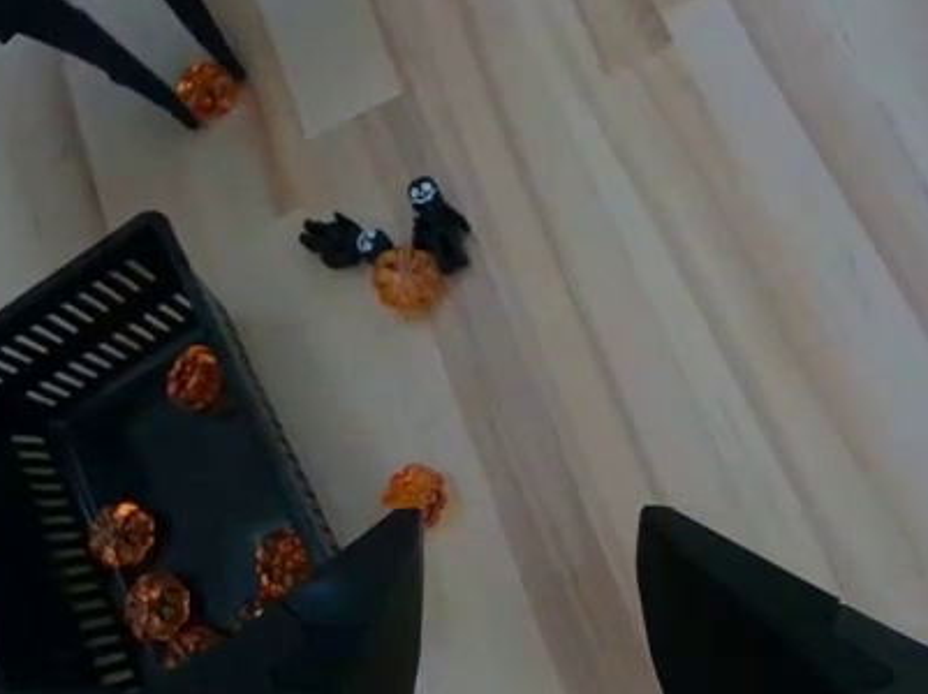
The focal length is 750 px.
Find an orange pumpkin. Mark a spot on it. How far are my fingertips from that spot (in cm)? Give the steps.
Where the fingertips would meet: pixel (528, 542), depth ≈ 10.9 cm
Orange pumpkin: pixel (406, 269), depth ≈ 26.6 cm
Ahead = object depth - fingertip depth = 26.6 - 10.9 = 15.7 cm
Right of the fingertips ≈ -2.8 cm
Down from the fingertips ≈ -7.0 cm
Total distance = sqrt(ahead^2 + right^2 + down^2) = sqrt(15.7^2 + (-2.8)^2 + (-7.0)^2) = 17.4 cm
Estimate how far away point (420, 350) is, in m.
0.269
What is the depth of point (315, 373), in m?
0.277
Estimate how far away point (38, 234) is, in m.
0.319
